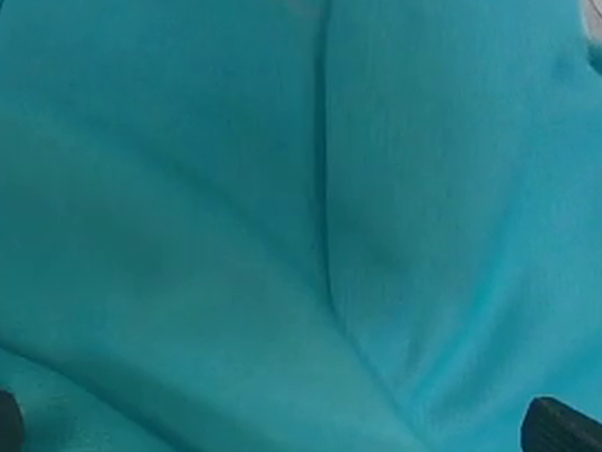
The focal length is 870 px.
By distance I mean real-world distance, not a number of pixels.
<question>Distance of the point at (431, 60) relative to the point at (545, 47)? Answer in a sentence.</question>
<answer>The segment joining the point at (545, 47) and the point at (431, 60) has a length of 2.5 cm.</answer>
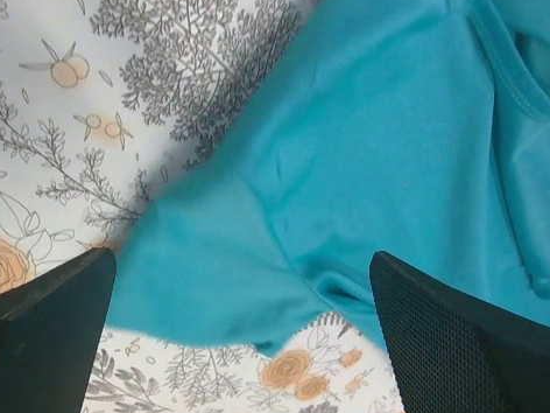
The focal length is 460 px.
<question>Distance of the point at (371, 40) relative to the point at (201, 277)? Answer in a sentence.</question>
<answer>The segment joining the point at (201, 277) and the point at (371, 40) has a length of 14.6 cm.</answer>
